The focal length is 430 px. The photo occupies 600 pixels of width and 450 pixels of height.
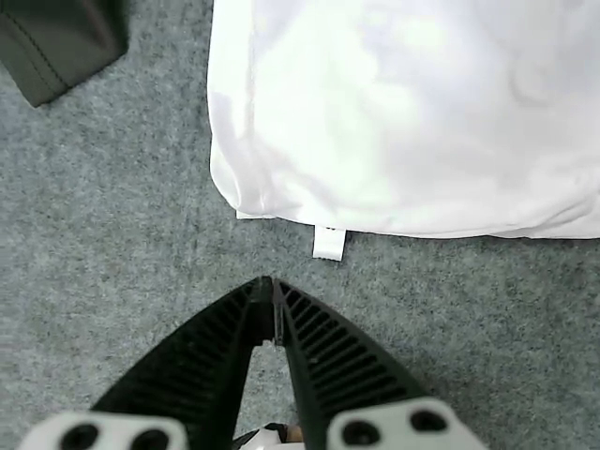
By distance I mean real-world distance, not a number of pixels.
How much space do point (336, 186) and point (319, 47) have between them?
63 millimetres

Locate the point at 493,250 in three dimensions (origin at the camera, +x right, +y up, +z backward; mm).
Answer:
(103, -16, -214)

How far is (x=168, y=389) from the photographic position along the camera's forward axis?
8.6 centimetres

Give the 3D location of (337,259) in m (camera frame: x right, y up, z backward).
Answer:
(0.025, -0.020, -0.215)

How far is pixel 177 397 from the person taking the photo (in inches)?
3.30

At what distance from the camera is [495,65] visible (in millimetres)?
191

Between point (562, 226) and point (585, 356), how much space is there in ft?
0.251

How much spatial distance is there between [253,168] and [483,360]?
15.7 cm

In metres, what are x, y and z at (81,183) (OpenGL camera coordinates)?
(-0.102, 0.018, -0.210)

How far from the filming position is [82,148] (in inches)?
8.12

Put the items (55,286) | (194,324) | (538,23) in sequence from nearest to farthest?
1. (194,324)
2. (538,23)
3. (55,286)

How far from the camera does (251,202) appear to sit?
21.0 cm

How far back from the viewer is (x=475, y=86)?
194 mm

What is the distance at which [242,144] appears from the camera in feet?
0.652

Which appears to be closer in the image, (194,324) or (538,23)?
(194,324)

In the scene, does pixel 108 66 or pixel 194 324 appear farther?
pixel 108 66

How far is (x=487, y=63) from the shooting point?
0.191 m

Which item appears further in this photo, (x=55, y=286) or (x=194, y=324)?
(x=55, y=286)

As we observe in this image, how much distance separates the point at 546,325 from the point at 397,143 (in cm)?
12.4

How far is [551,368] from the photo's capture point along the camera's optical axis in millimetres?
227

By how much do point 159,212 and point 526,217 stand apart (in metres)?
0.178

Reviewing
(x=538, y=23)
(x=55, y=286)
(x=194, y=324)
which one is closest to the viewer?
(x=194, y=324)
